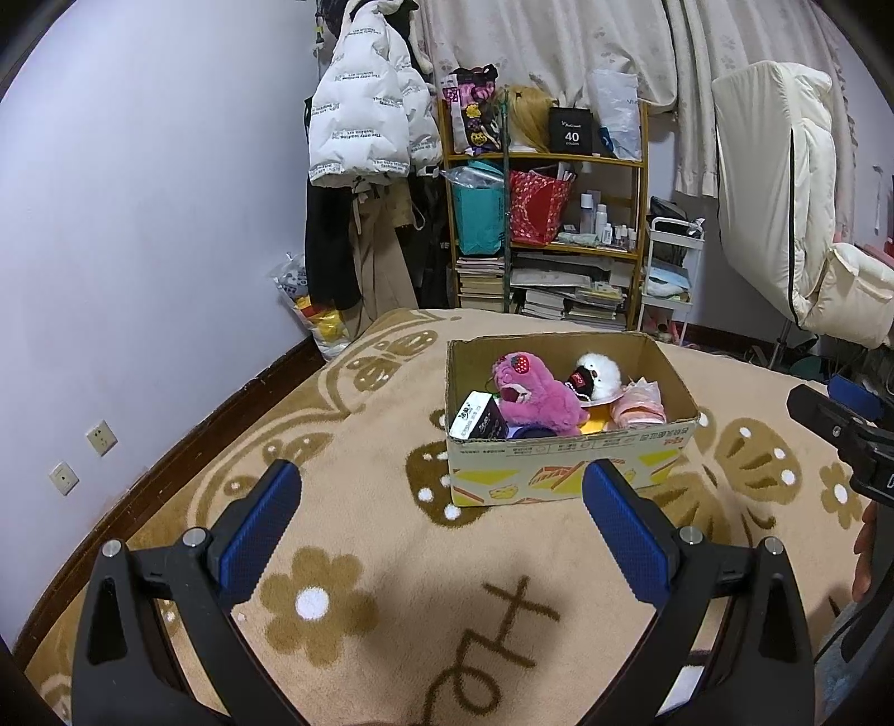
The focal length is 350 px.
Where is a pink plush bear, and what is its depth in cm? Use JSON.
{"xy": [532, 396], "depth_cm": 32.1}
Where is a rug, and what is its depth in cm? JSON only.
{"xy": [395, 603], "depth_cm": 25.0}
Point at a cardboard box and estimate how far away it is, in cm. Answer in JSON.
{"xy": [523, 469], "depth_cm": 29.0}
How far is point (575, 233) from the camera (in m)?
1.149
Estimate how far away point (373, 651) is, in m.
0.209
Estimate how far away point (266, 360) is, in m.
1.254
